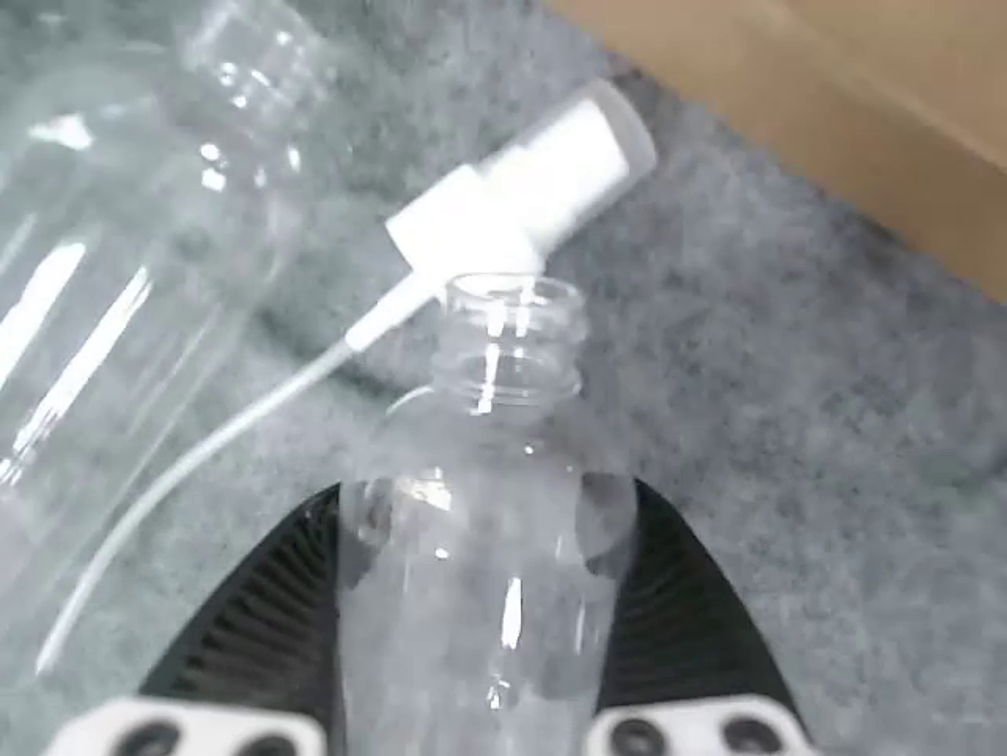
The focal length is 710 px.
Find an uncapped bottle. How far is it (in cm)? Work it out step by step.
Position in the image: (501, 396)
Edge pixels: (340, 515), (634, 515)
Apparent size = 634 - 340 = 294 px
True size: about 4.8 cm
Distance from the camera = focal length * true size / apparent size = 710 * 4.8 / 294 = 11.6 cm
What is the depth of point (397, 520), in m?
0.11
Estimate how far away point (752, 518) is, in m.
0.14
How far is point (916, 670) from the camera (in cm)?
15.0
